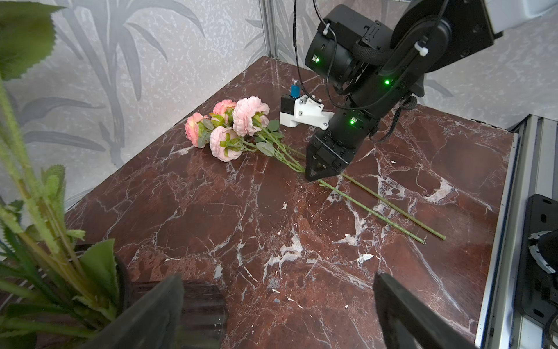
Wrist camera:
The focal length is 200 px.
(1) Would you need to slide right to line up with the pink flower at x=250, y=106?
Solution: no
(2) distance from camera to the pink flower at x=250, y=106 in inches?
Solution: 14.9 inches
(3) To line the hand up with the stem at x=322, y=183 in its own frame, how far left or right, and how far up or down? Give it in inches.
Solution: right 3.5 inches and down 4.1 inches
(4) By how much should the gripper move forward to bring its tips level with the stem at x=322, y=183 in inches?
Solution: 10.9 inches
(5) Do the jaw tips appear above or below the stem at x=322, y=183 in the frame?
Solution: below
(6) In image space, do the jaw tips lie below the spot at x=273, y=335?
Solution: no
